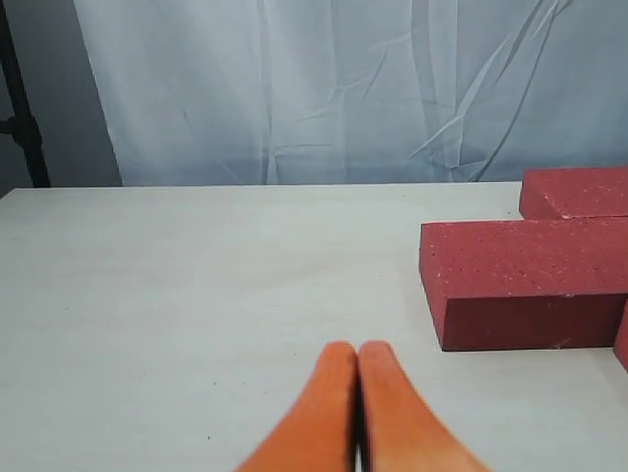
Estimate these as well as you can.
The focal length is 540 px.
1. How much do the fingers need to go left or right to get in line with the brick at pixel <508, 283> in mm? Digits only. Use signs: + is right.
115
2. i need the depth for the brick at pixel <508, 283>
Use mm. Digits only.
402
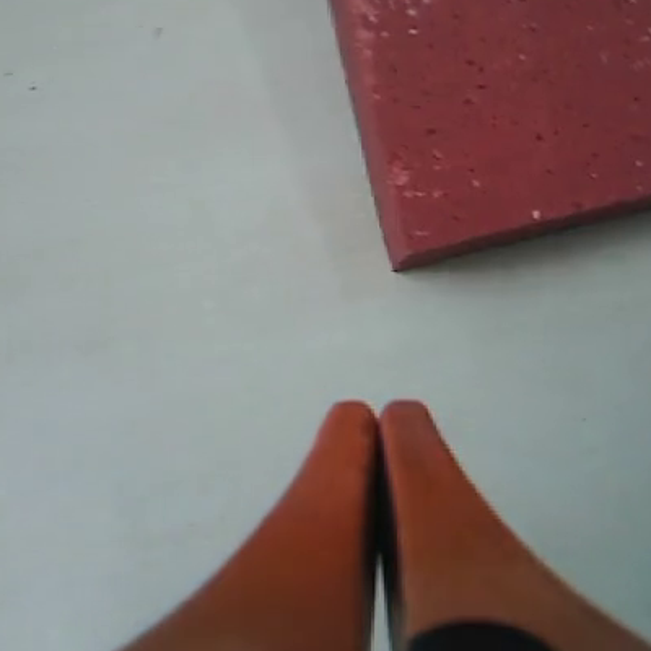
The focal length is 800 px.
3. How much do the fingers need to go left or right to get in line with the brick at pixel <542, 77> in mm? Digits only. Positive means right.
54
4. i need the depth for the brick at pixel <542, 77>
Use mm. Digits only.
258
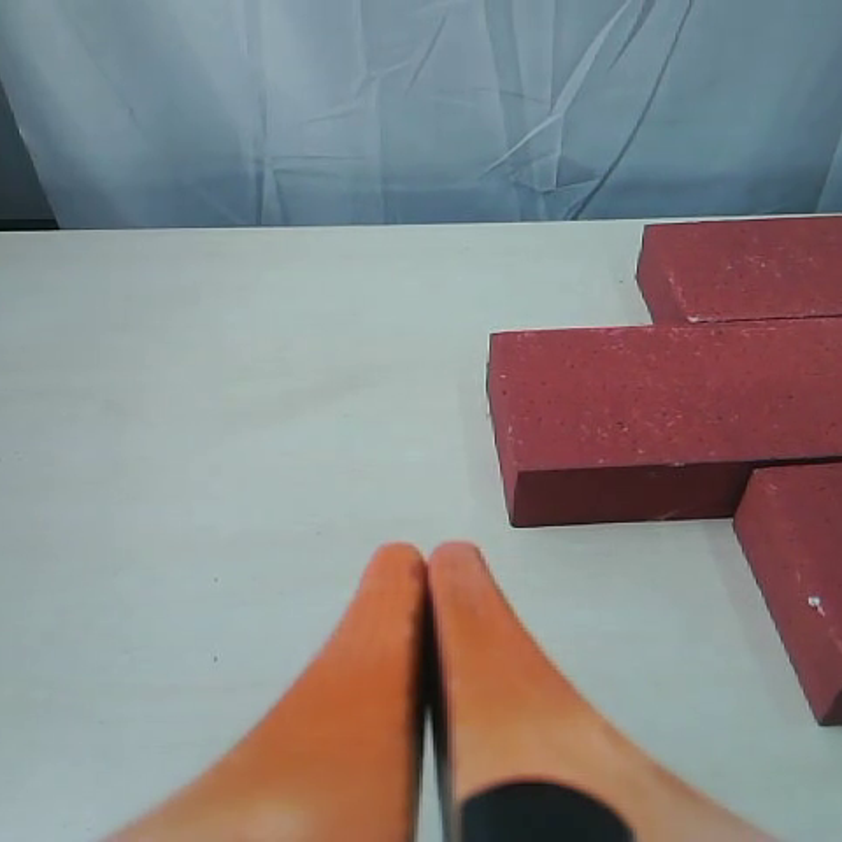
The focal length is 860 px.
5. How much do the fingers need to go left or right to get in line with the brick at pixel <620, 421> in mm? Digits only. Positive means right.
114
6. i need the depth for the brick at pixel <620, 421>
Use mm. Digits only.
492
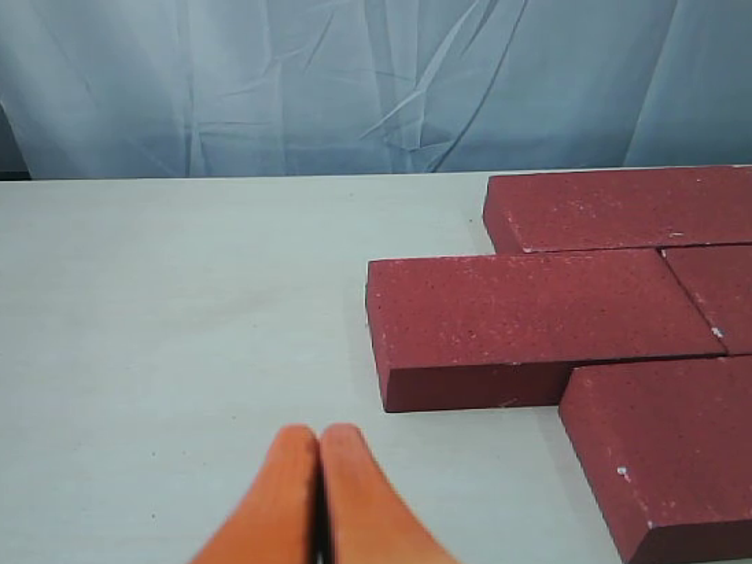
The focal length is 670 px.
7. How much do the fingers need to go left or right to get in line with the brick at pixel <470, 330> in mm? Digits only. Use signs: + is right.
114
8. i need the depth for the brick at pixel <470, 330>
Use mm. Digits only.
492
